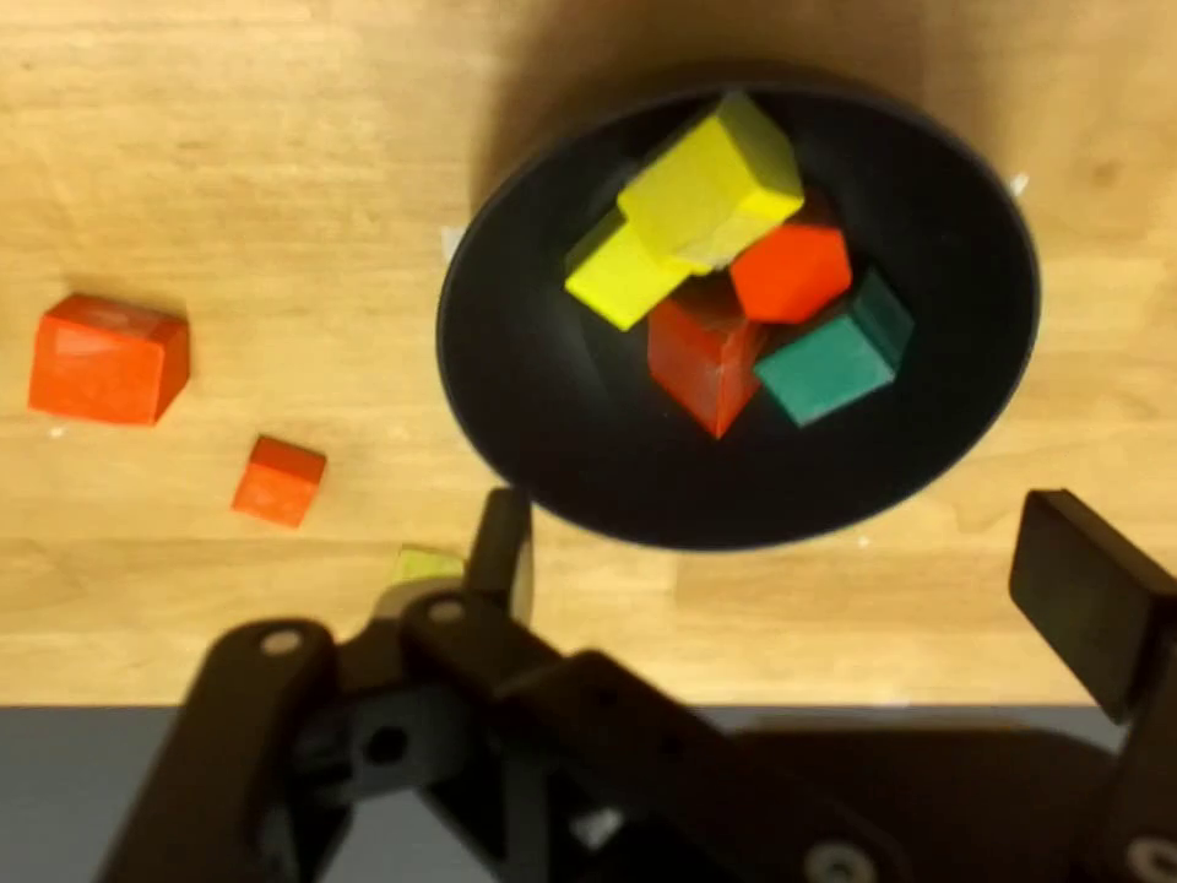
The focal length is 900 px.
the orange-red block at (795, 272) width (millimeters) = 36
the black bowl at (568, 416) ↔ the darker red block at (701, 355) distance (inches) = 2.1
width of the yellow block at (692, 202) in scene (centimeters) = 5.1
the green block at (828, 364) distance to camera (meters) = 0.288
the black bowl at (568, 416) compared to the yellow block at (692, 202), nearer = yellow block
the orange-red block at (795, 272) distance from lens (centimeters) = 27.7
